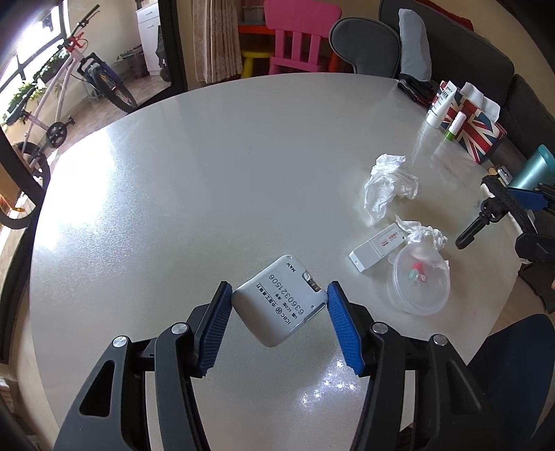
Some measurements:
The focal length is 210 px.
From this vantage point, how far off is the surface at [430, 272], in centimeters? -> 15.9
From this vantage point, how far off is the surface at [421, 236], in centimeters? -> 15.3
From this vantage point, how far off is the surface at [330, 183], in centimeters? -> 20.6
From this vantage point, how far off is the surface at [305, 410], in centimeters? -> 11.3
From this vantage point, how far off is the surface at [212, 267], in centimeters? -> 16.0
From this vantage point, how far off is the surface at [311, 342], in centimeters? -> 13.8
